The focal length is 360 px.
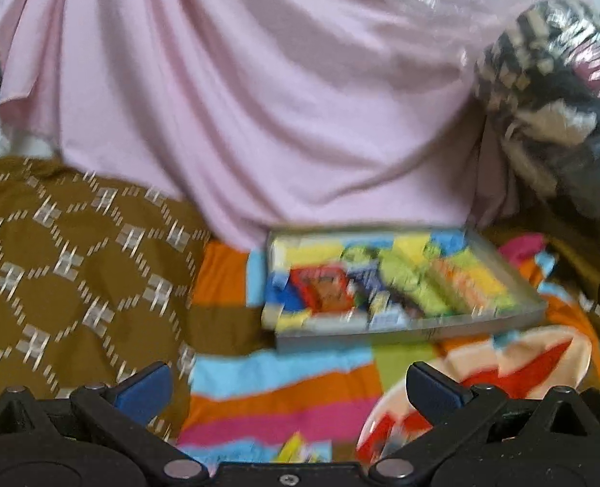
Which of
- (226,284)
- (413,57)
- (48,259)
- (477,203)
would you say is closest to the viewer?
(48,259)

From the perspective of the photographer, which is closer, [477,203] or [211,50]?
[211,50]

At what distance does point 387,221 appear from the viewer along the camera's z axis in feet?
1.930

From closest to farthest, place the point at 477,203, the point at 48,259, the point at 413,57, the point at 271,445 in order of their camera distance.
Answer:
the point at 271,445
the point at 48,259
the point at 413,57
the point at 477,203

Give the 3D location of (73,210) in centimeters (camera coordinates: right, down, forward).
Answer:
(-25.7, -4.3, 35.5)

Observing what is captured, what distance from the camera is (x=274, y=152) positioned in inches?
21.65

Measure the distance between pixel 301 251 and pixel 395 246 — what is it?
0.154m

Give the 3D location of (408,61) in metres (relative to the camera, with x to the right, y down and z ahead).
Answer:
(0.193, -0.328, 0.568)

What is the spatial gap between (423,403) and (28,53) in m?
0.657

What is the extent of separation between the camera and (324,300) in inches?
16.64

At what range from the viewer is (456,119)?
60.6cm

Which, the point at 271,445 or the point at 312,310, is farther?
the point at 312,310

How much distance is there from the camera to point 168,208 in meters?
0.438

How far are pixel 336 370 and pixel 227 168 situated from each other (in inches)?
13.12

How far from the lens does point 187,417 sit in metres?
0.293

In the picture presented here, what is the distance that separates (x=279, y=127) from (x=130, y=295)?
1.133 ft

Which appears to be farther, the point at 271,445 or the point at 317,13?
the point at 317,13

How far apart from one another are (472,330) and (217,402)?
0.291 m

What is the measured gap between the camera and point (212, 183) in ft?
1.725

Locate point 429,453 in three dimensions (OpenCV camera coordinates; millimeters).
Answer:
(26, 41, 60)

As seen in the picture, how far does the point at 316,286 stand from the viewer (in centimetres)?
45.0

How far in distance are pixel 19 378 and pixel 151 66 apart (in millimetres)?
428

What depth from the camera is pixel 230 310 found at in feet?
1.375
